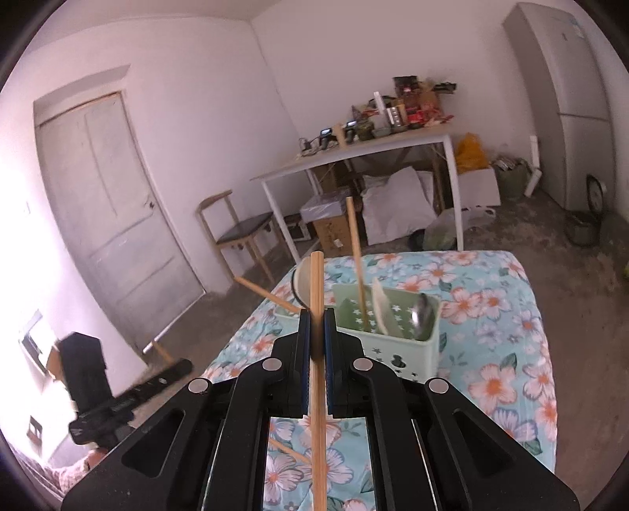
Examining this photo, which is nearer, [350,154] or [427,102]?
[350,154]

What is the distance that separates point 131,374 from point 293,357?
6.118ft

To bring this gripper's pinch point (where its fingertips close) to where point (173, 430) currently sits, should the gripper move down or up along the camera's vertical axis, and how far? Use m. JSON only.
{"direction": "down", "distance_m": 0.018}

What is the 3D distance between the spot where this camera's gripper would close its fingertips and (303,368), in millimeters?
46

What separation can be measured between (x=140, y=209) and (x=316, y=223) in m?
1.292

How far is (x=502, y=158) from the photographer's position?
1.441 metres

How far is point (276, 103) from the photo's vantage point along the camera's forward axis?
220.7 cm

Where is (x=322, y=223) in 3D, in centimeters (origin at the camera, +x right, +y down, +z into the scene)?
(1.1, -22.3, 151.7)

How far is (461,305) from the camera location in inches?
12.64

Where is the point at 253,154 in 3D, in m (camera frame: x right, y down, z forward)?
(-0.615, -0.950, 2.005)

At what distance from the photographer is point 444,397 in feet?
0.197

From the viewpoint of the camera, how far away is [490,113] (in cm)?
137.8

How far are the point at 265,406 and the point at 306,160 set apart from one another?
1.265 metres

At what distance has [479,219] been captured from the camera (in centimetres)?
115.9

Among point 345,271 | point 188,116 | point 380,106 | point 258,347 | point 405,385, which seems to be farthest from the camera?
point 188,116

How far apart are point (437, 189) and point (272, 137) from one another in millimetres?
1652

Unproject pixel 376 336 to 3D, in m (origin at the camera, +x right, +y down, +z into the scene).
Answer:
(0.049, 0.069, 0.203)

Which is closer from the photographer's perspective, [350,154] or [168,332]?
[350,154]

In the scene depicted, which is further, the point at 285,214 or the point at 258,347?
the point at 285,214

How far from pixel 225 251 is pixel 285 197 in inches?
35.14

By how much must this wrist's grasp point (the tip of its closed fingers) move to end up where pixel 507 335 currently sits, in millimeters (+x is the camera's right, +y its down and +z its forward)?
(254, 68, 116)

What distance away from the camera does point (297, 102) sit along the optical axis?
216.7 cm

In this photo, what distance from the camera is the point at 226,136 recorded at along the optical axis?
5.787 ft

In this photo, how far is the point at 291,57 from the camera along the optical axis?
1867 millimetres

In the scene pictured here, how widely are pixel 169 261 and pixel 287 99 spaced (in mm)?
2006

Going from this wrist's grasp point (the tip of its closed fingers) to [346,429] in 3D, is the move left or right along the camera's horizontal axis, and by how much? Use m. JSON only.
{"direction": "right", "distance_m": 0.029}

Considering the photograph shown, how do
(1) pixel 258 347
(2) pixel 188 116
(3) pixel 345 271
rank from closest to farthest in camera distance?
(1) pixel 258 347
(3) pixel 345 271
(2) pixel 188 116
